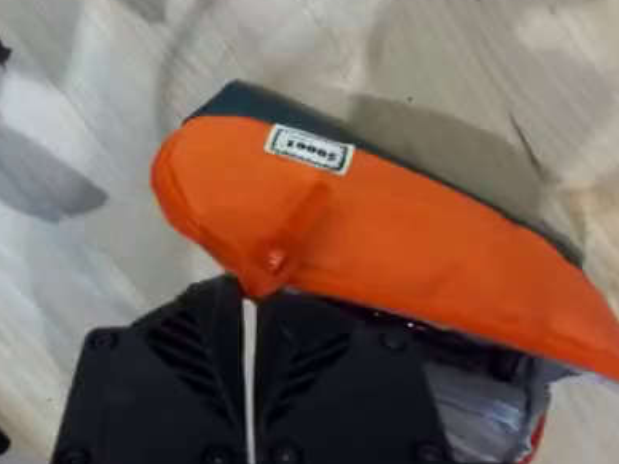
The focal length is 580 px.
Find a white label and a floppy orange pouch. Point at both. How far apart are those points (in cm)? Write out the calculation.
White label: at (295, 144), depth ≈ 25.4 cm
Floppy orange pouch: at (313, 214), depth ≈ 23.1 cm
Gap in the image plane ≈ 3.2 cm
Depth gap = 25.4 - 23.1 = 2.3 cm
Straight-line distance = sqrt(gap in the image plane^2 + depth gap^2) = sqrt(3.2^2 + 2.3^2) = 3.9 cm
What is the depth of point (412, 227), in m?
0.237
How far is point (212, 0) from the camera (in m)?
0.277
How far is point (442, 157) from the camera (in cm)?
28.8
